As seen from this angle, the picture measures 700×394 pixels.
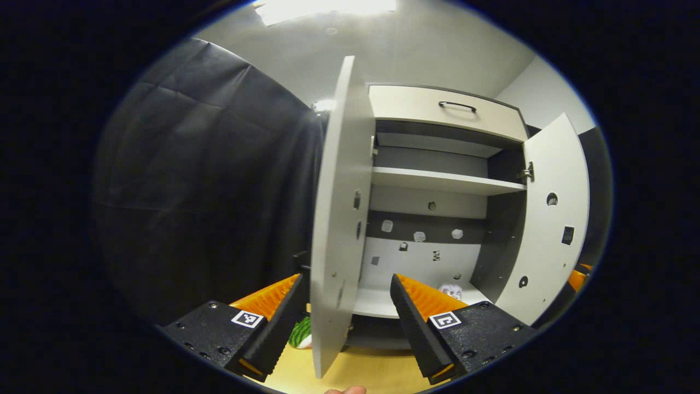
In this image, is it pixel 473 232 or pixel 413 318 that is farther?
pixel 473 232

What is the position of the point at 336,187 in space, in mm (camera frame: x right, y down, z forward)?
(-14, -13, 170)

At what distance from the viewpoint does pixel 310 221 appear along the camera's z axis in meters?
0.881

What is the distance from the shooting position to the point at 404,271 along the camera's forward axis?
0.638 meters

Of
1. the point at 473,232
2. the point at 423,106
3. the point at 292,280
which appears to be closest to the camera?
the point at 292,280

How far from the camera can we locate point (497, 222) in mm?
463

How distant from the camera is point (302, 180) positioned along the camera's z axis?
0.841 meters

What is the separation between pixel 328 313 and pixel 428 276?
1.926ft

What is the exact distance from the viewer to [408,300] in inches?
3.79

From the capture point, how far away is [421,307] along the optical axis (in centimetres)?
8.5

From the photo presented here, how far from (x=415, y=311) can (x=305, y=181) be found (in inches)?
32.92

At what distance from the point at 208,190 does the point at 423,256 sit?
826 millimetres

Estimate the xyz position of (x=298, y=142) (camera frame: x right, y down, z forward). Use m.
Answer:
(-0.264, -0.327, 0.824)

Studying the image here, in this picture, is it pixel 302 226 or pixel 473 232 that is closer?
pixel 473 232

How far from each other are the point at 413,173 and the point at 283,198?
0.580 metres

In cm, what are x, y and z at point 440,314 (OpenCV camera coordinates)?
(4.9, 7.2, 6.5)

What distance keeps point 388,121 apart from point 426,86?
0.219m

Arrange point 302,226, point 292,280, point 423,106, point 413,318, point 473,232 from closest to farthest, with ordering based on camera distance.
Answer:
point 413,318, point 292,280, point 423,106, point 473,232, point 302,226

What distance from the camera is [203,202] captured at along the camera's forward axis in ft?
1.332

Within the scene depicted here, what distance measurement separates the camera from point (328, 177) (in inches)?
6.23

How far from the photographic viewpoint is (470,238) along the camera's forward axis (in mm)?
575

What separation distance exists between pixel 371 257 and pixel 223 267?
0.582 m

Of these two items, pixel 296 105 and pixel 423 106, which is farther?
pixel 296 105
